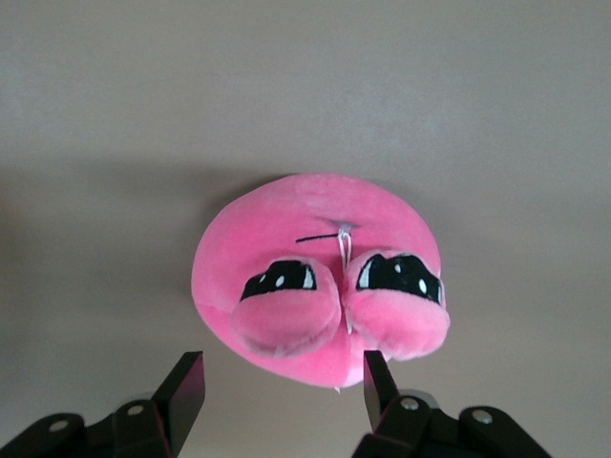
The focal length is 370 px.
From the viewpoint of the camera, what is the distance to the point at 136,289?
0.35 meters

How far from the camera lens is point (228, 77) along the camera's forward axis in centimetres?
30.9

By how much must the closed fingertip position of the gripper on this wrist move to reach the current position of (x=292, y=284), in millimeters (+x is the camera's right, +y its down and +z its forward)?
(3, -31, 31)

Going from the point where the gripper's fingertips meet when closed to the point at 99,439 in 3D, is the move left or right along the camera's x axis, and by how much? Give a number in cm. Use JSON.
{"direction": "left", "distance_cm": 4.9}

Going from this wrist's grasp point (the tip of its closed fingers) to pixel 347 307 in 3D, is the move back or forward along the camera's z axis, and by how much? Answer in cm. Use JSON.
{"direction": "forward", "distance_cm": 3.6}

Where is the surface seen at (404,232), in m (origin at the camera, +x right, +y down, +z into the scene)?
(0.067, 0.001, 0.255)

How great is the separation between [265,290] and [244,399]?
0.24m

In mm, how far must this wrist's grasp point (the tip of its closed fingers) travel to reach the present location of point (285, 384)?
237

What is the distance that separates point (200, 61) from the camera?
305 mm

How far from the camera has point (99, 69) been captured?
11.95 inches

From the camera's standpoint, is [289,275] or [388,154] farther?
[388,154]

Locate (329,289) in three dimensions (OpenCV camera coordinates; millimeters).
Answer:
(12, 32, 197)

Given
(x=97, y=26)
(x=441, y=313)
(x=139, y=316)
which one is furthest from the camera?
(x=139, y=316)

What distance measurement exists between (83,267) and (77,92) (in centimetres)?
15.6

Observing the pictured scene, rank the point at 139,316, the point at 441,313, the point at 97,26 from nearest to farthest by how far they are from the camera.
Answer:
the point at 441,313 < the point at 97,26 < the point at 139,316

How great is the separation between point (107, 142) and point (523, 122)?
0.37 m

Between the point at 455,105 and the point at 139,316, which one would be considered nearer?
the point at 455,105

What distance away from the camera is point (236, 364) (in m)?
0.37

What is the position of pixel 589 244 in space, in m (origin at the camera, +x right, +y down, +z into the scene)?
(0.275, 0.014, 0.357)

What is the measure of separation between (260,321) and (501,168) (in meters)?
0.27

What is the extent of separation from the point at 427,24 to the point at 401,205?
0.510ft

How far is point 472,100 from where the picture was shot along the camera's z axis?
321 millimetres

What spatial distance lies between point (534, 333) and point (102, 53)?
48.0 centimetres

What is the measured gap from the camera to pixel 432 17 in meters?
0.30

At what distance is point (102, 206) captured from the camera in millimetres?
330

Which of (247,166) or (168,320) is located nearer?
(247,166)

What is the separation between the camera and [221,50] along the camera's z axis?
0.30m
